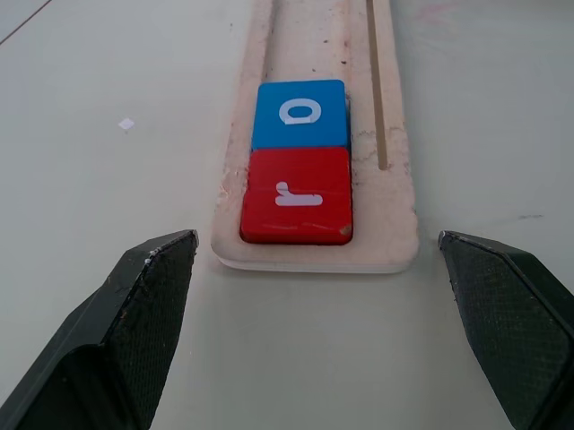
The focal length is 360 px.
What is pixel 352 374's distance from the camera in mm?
87

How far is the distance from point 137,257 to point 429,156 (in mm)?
90

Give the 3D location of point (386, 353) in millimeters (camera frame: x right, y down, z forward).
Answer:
(25, 34, 88)

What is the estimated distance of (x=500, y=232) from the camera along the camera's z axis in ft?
0.32

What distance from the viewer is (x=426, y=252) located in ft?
0.32

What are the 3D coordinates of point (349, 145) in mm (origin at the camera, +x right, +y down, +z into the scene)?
(21, -23, 118)

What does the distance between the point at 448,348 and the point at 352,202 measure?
0.152ft

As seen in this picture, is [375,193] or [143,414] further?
[375,193]

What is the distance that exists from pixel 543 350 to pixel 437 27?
131 millimetres

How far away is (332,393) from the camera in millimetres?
85

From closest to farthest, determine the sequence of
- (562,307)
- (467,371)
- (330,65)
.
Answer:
(562,307)
(467,371)
(330,65)

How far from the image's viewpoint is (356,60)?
0.14 metres

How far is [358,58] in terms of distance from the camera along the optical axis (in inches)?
5.46

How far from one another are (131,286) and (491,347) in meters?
0.08

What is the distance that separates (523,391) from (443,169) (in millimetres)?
64

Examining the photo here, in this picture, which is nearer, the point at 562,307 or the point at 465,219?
the point at 562,307

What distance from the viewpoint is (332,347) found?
0.296 ft

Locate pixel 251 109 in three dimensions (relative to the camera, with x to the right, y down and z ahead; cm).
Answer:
(-1.3, -3.9, 13.0)

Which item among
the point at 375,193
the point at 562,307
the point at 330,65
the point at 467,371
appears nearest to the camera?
the point at 562,307

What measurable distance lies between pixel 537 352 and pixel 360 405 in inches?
1.56

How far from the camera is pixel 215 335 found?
0.308 ft

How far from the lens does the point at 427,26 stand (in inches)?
5.69

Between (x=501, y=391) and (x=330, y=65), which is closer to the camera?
(x=501, y=391)
